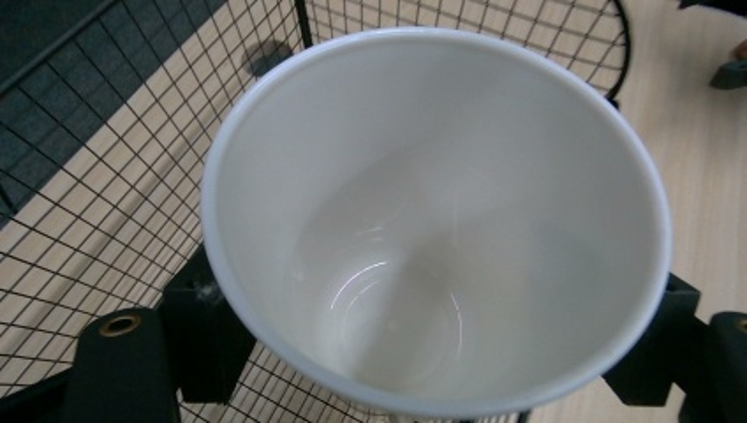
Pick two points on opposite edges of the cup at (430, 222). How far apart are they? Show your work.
Physical size: about 6.1 cm
Edges: (203, 222), (670, 222)
Size in the image = 670 - 203 = 467 px
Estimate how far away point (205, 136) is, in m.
0.320
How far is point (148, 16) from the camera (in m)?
1.141
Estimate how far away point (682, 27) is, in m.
0.377
